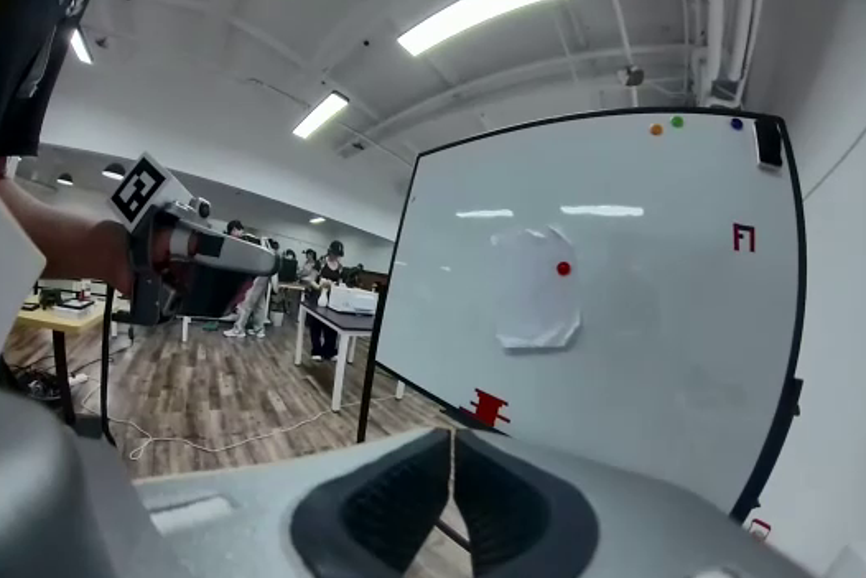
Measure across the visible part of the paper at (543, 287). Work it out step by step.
Real size ~ 21.4 cm
Edges: (495, 290), (579, 285)
Size in pixels = sqrt((579 - 495)**2 + (290 - 285)**2) = 84 px
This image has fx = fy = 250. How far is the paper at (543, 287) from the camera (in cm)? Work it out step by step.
Distance from the camera = focal length * real size / size in pixels = 250 * 21.4 / 84 = 63.7 cm
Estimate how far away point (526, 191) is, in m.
0.647
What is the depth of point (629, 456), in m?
0.414
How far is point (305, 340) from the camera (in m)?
3.544
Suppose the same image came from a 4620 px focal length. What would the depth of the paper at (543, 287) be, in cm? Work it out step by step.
Distance from the camera = focal length * real size / size in pixels = 4620 * 21.4 / 84 = 1177.0 cm
